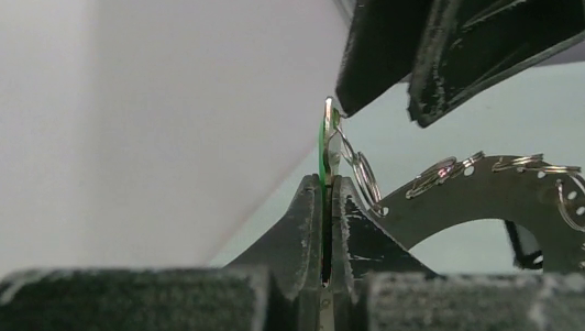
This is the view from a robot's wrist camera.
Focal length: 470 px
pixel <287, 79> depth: 0.876 m
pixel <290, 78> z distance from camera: 0.881 m
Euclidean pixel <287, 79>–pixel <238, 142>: 0.156 m
